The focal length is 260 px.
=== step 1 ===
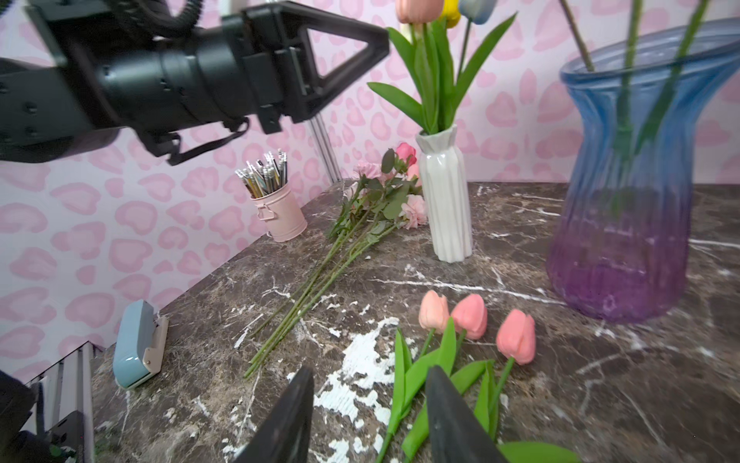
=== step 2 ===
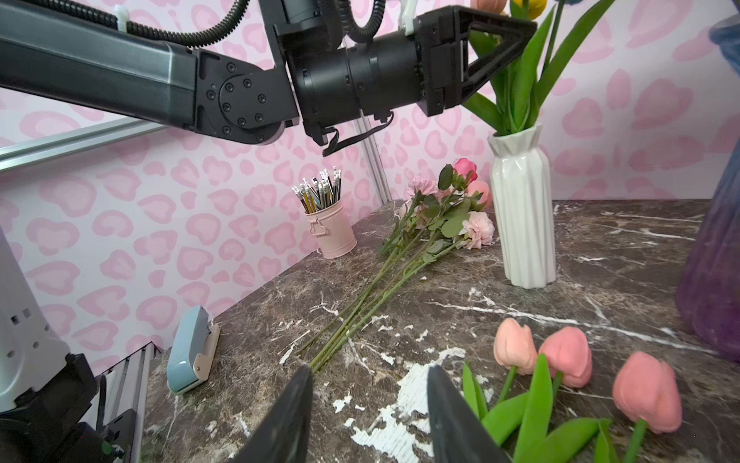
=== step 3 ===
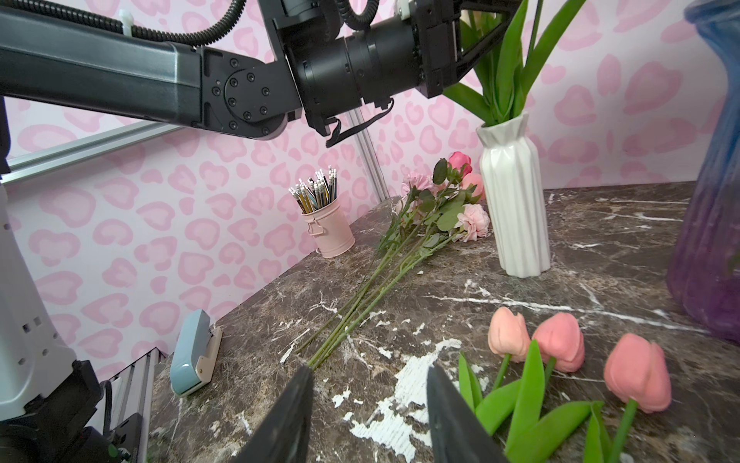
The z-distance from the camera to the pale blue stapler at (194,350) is 16.0 inches.
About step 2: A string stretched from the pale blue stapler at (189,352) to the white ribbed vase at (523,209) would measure 19.4 inches.
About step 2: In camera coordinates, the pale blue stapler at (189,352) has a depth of 15.3 inches.
